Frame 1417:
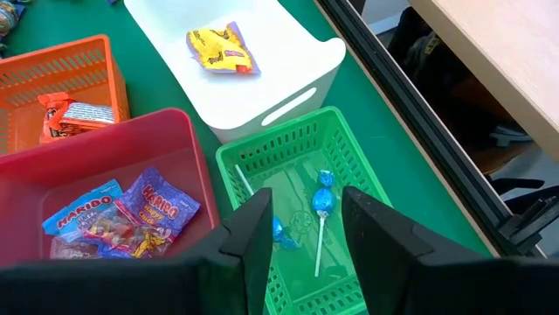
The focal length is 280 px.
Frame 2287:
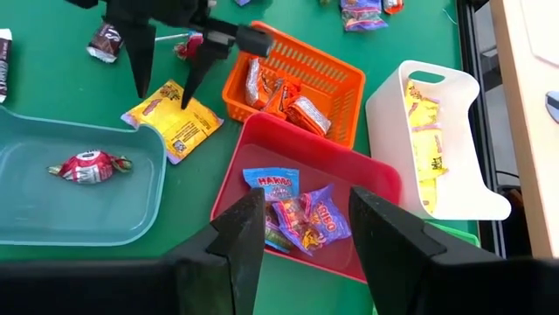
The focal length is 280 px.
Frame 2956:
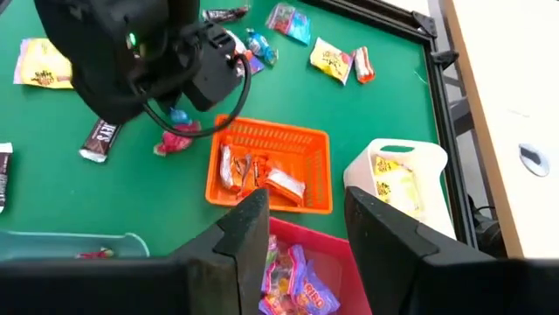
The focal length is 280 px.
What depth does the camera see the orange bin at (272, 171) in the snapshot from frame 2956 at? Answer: I'd say 37.9 cm.
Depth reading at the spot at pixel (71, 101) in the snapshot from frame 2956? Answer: Somewhere near 36.1 cm.
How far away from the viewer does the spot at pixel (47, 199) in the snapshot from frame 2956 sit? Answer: The camera is 31.2 cm from the spot at pixel (47, 199) in the snapshot from frame 2956.
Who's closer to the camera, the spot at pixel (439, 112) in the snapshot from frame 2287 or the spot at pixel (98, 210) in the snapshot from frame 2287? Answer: Looks like the spot at pixel (98, 210) in the snapshot from frame 2287.
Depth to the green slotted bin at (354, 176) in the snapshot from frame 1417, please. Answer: 24.8 cm from the camera.
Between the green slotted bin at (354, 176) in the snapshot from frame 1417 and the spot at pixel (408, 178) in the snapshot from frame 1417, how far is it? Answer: ~7.0 cm
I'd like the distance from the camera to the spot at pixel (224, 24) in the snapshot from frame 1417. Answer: Depth: 34.1 cm.
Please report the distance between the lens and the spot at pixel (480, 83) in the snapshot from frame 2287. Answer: About 49.2 cm from the camera.
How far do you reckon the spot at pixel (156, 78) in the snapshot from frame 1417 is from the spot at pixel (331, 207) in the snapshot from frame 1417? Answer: Somewhere around 24.8 cm.
